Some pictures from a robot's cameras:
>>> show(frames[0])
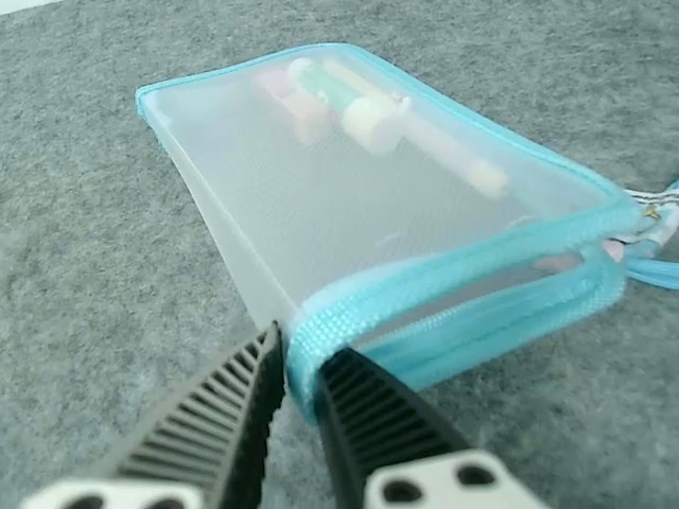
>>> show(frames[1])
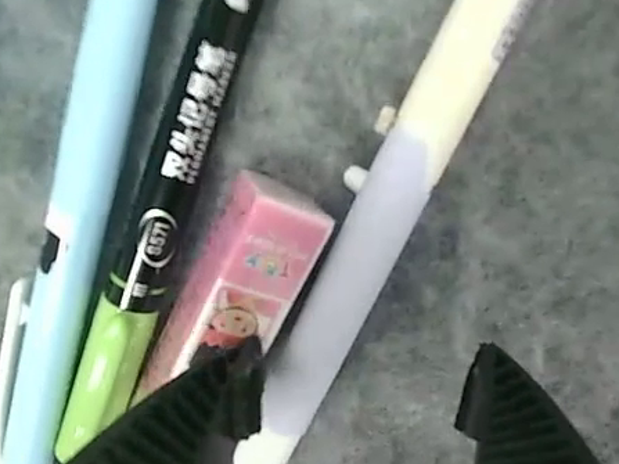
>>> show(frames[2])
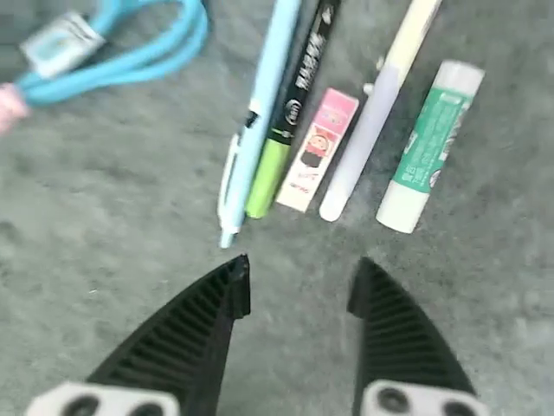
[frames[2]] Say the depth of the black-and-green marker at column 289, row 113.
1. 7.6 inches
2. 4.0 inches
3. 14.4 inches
1.
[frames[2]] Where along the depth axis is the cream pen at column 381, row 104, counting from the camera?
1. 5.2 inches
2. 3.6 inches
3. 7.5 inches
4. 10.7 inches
3.
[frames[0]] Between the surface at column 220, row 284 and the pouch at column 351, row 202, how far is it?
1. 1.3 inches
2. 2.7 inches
2.
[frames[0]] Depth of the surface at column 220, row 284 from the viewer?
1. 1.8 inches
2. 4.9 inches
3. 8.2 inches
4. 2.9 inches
3.
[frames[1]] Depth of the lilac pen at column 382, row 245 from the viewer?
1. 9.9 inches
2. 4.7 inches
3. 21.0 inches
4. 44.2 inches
2.
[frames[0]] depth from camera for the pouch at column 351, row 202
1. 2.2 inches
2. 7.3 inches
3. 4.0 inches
2.
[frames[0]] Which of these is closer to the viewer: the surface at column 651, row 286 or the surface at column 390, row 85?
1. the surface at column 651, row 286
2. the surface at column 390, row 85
1.
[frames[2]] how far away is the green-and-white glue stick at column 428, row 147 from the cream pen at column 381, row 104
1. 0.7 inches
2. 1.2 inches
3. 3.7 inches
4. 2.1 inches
2.
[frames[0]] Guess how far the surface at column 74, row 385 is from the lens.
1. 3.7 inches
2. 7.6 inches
2.
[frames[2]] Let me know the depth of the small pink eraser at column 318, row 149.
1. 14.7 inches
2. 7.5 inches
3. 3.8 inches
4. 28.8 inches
2.
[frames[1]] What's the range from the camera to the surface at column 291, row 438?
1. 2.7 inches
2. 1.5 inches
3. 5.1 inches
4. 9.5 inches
3.
